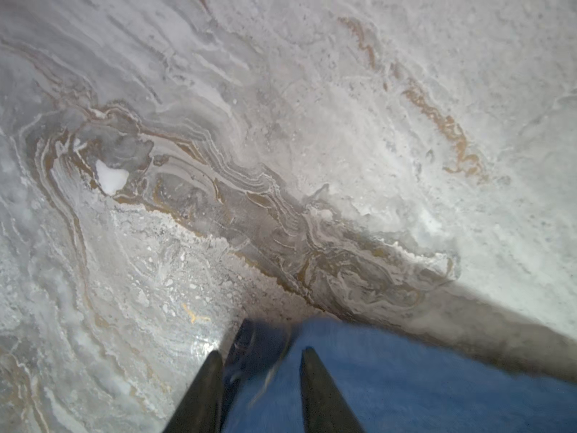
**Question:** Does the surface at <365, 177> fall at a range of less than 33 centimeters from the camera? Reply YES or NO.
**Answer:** YES

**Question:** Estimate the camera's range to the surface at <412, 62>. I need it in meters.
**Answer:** About 0.153 meters

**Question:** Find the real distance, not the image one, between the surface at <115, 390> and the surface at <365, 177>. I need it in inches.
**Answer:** About 8.5 inches

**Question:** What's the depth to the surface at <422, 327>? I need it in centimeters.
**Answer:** About 16.8 centimeters

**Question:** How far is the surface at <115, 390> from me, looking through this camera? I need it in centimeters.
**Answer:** About 15.3 centimeters

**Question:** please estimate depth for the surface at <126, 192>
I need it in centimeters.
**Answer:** About 14.4 centimeters

